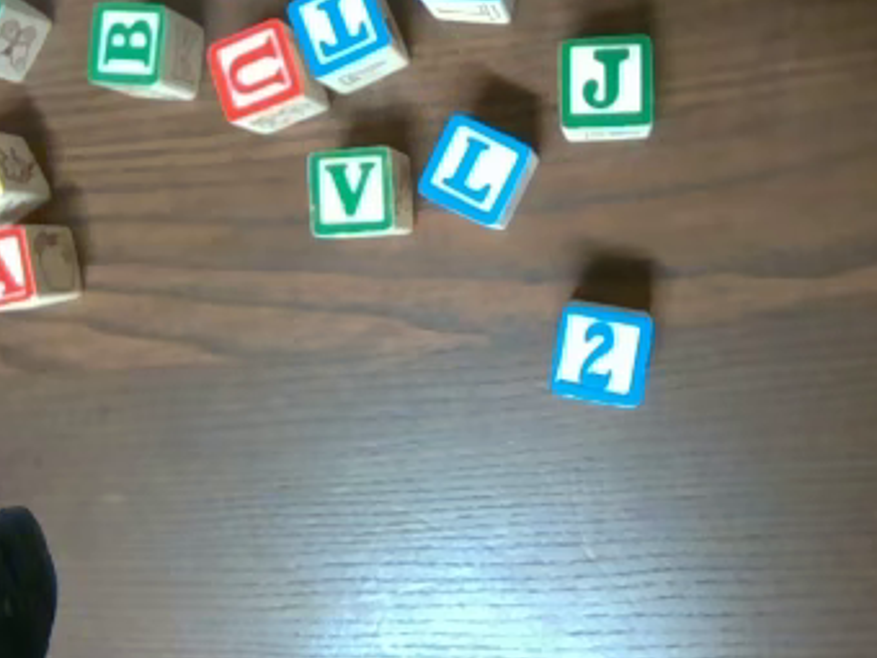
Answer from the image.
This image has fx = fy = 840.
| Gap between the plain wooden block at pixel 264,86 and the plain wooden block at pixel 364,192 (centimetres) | 2.0 centimeters |
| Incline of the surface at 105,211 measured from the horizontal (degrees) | 0° |
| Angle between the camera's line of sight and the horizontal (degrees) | 77° |
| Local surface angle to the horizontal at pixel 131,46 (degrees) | 0° |
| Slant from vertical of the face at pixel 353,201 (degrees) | 90° |
